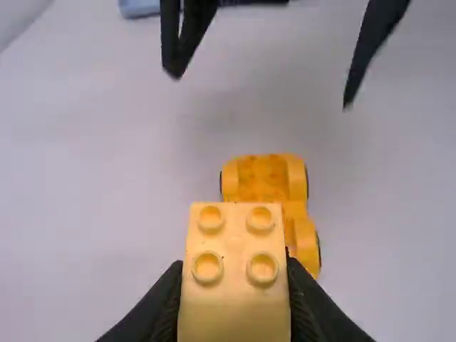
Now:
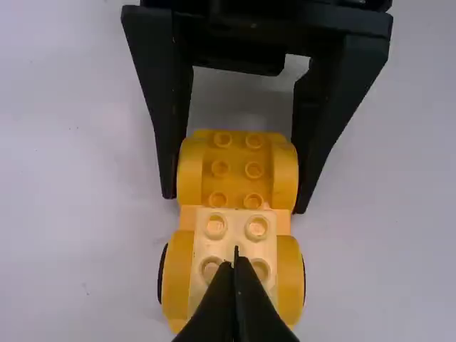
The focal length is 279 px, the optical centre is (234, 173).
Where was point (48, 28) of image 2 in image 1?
[131, 121]
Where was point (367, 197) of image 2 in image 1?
[381, 201]
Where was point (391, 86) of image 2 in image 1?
[386, 118]
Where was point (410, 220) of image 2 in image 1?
[421, 214]
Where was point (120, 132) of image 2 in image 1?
[187, 180]
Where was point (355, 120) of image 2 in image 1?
[361, 146]
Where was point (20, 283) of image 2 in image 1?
[129, 289]
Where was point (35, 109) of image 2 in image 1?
[127, 173]
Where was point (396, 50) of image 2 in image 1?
[385, 92]
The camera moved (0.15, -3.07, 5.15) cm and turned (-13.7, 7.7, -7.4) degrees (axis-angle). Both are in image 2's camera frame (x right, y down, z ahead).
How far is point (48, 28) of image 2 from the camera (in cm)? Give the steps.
Same point in image 1: (131, 121)
Lens distortion: small
With the camera's turn undone = (131, 121) rotated by (13.7, -7.7, 7.4) degrees = (88, 23)
Shift in x = 88 - 48 = 40 px
Pixels from centre = 88 - 234 = -146 px
Depth = (focal length * move right - pixels from centre * move ahead) / shift = (279 * 0.15 - (-146) * 5.15) / 40 = (41.85 - (-751.9)) / 40 = 793.75 / 40 = 19.8 cm
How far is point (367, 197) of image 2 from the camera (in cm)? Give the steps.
Same point in image 1: (381, 201)
Lens distortion: small
With the camera's turn undone = (381, 201) rotated by (13.7, -7.7, 7.4) degrees = (335, 150)
Shift in y = 150 - 197 = -47 px
Pixels from centre = 150 - 173 = -23 px
Depth = (focal length * move down - pixels from centre * move ahead) / shift = (279 * (-3.07) - (-23) * 5.15) / (-47) = (-856.53 - (-118.45)) / (-47) = -738.08 / (-47) = 15.7 cm
